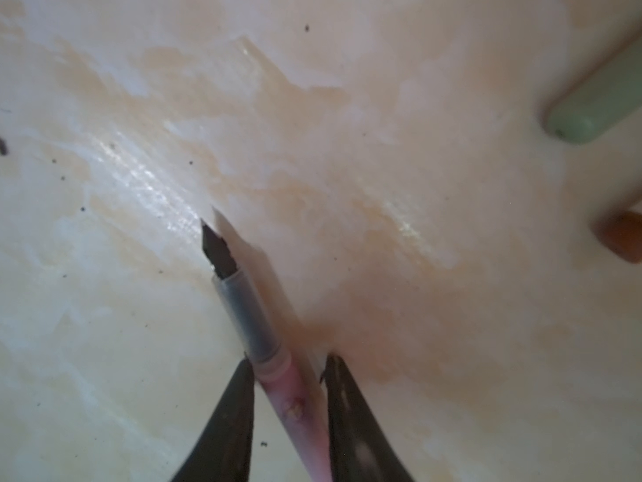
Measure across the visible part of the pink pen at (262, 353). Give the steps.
True span ≈ 1.1 cm
Edges: (250, 360), (282, 344)
Apparent span = √((282 - 250)² + (360 - 344)²) = 36 px
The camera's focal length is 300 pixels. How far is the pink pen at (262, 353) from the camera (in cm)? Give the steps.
Distance = focal length × true span / apparent span = 300 × 1.1 / 36 = 9.2 cm
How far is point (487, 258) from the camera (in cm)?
8.2
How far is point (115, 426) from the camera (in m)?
0.11
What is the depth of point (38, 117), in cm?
7.9
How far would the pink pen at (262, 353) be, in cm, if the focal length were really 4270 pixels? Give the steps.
Distance = focal length × true span / apparent span = 4270 × 1.1 / 36 = 130.5 cm
